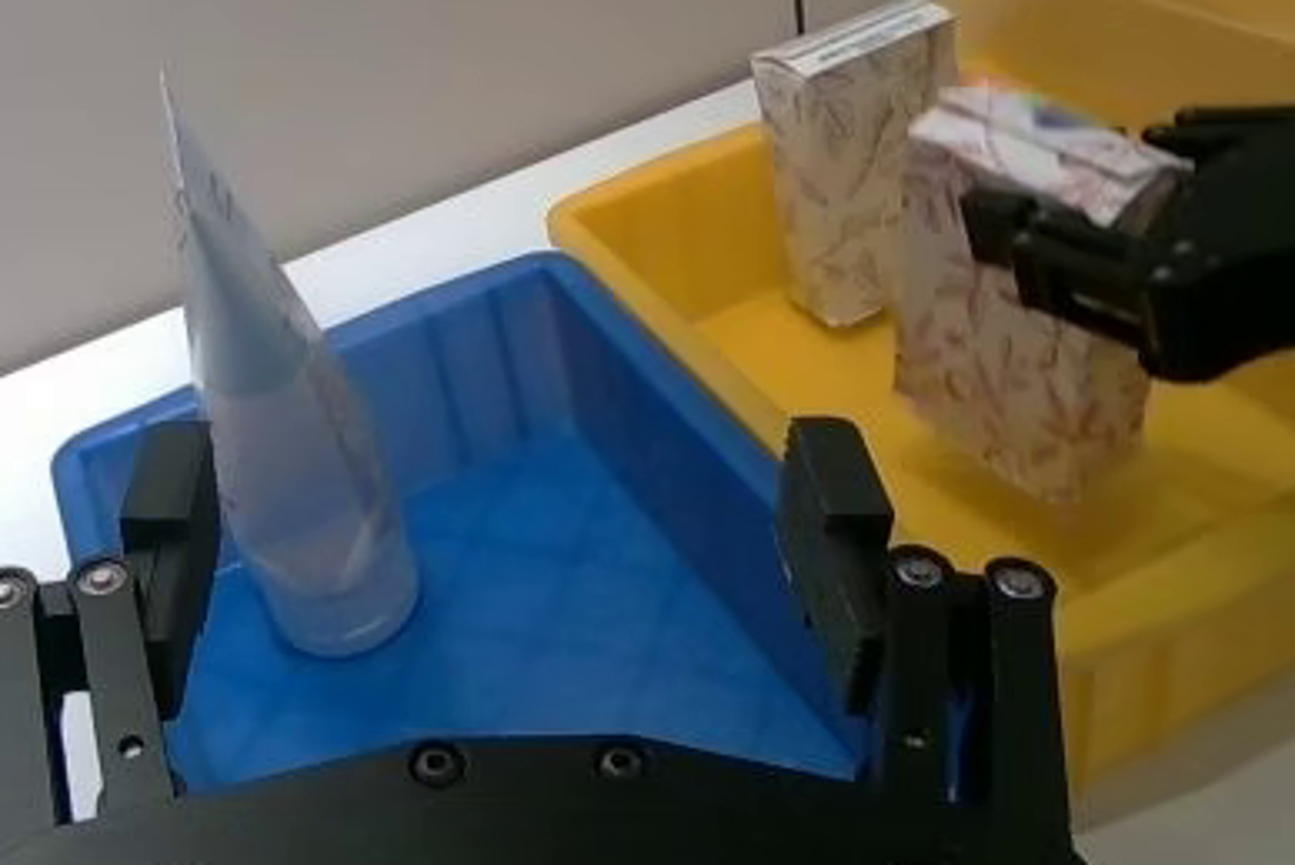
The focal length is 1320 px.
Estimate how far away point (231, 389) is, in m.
0.342
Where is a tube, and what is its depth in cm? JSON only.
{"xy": [282, 445], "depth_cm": 35.2}
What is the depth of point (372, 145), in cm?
62.0
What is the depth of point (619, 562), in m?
0.412
